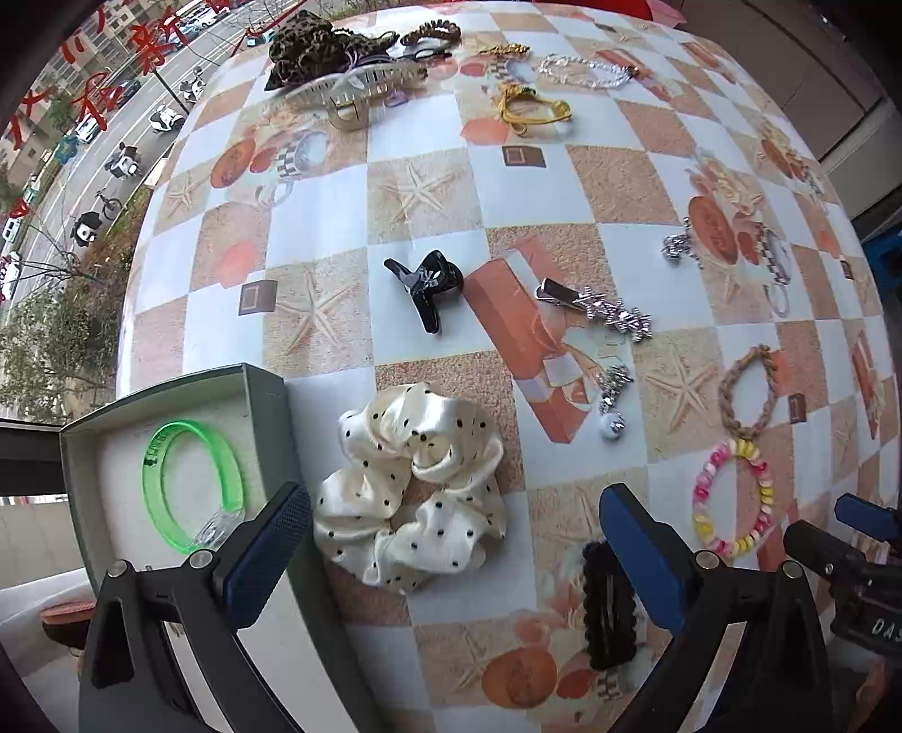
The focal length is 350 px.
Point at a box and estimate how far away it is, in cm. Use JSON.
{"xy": [299, 647], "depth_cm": 14.0}
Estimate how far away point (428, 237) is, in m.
0.17
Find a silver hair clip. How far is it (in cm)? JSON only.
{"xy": [587, 301], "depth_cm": 15.6}
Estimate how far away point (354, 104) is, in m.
0.17
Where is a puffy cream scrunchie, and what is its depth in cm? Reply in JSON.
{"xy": [427, 433], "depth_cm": 11.4}
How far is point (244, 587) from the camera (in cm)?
6.0
